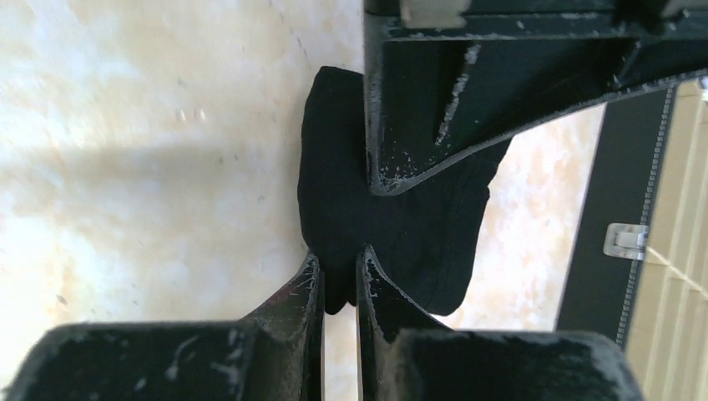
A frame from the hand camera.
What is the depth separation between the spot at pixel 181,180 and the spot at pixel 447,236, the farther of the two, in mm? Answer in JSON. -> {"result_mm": 51}
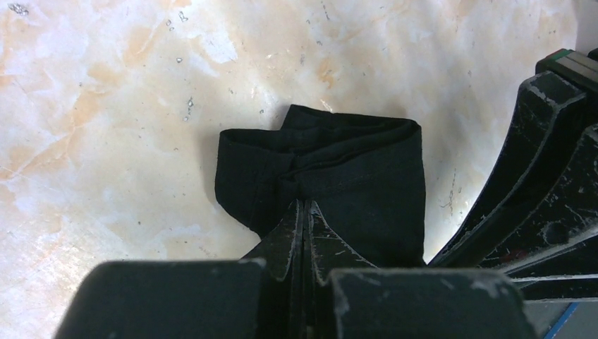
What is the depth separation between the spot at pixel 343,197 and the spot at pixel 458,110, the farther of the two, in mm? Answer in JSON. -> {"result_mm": 40}
